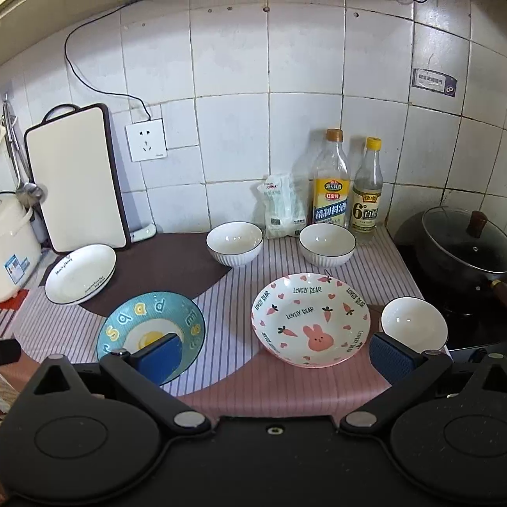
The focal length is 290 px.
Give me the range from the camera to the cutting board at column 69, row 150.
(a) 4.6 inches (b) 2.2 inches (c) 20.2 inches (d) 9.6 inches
(c) 20.2 inches

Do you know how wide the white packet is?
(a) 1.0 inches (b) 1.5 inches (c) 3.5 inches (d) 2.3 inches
(c) 3.5 inches

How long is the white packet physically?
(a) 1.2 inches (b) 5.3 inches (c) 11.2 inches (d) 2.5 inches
(b) 5.3 inches

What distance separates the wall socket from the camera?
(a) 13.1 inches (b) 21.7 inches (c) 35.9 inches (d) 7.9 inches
(b) 21.7 inches

